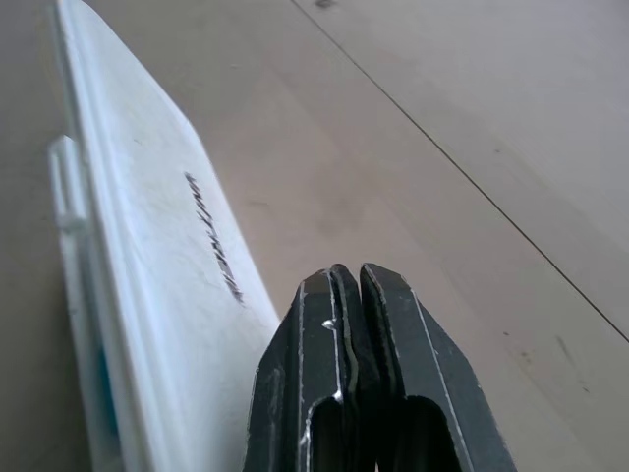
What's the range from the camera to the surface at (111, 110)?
12.4cm
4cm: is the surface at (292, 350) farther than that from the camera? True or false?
True
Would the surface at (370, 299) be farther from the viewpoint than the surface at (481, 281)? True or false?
False
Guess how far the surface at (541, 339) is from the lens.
13.0cm
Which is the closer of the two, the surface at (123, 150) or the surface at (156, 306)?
The surface at (156, 306)
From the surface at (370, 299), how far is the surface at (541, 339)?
8.9cm
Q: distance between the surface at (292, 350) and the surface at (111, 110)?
10.4cm
